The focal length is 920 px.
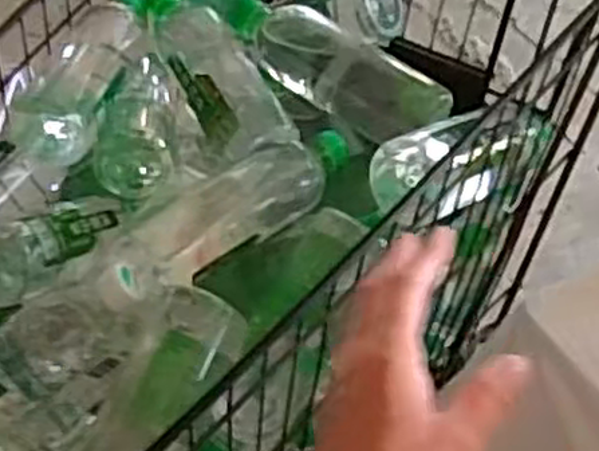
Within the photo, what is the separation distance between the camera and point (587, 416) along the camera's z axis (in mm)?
557

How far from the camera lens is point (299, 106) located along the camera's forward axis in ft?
2.549

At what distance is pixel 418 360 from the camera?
1.297ft

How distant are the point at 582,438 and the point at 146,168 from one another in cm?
38.4

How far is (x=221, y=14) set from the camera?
0.791m

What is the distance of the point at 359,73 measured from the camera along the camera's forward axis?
2.453 ft

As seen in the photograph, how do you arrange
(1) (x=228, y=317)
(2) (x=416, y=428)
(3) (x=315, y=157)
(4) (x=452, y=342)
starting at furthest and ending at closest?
1. (4) (x=452, y=342)
2. (3) (x=315, y=157)
3. (1) (x=228, y=317)
4. (2) (x=416, y=428)

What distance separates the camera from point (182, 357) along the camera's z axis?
2.209 feet

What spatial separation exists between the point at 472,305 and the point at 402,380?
1.425ft

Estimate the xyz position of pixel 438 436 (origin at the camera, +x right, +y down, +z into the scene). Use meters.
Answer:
(0.056, 0.086, 0.383)

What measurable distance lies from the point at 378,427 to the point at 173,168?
39.2cm

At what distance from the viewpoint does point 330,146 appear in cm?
74.9

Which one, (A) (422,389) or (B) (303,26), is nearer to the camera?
(A) (422,389)

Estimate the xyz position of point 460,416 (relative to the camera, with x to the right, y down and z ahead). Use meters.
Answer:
(0.066, 0.079, 0.391)

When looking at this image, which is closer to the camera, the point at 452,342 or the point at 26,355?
the point at 26,355

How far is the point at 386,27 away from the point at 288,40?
0.092 m

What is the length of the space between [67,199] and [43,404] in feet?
0.565

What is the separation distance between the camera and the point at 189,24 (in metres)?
0.785

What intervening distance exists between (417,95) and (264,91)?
138 mm

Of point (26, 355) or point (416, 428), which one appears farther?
point (26, 355)

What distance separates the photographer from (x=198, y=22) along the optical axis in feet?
2.586

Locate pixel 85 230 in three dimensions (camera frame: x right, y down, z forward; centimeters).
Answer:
(-16.6, 0.4, 69.5)

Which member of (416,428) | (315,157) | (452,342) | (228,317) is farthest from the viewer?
(452,342)
